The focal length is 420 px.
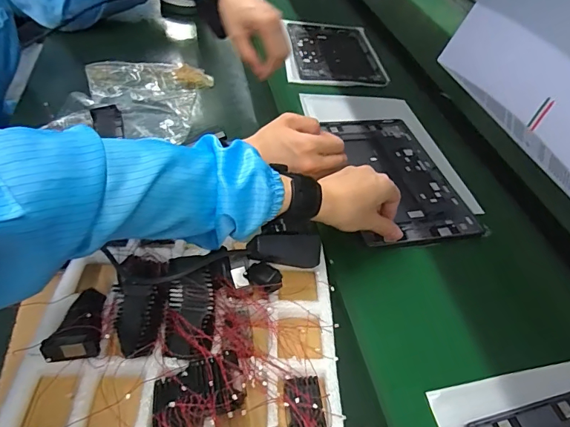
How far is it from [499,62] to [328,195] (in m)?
0.322

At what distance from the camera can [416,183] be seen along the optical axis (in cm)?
59.3

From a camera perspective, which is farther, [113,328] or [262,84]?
[262,84]

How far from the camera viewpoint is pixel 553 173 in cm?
48.3

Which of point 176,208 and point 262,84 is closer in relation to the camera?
point 176,208

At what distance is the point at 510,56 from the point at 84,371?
0.586 meters

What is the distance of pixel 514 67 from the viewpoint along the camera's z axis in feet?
1.721

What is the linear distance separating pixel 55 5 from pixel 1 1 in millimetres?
219

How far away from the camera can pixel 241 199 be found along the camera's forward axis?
35.0cm

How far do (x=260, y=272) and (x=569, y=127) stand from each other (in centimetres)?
36.3

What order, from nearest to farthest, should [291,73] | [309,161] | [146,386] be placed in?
[146,386], [309,161], [291,73]

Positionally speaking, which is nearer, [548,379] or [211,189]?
[211,189]

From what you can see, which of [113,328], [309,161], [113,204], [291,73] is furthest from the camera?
[291,73]

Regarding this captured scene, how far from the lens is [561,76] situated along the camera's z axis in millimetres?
461

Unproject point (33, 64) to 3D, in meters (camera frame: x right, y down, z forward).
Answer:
(-0.469, -0.279, 0.784)

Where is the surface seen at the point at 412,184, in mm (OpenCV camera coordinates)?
(178, -40, 587)

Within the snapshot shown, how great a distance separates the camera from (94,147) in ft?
0.928

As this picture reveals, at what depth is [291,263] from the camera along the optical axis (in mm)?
418

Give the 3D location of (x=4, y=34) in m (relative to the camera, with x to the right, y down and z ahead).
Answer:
(-0.387, -0.248, 0.580)

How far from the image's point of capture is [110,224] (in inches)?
11.61

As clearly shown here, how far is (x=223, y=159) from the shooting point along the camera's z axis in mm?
344

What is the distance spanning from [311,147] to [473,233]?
0.238m

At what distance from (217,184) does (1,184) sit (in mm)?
151
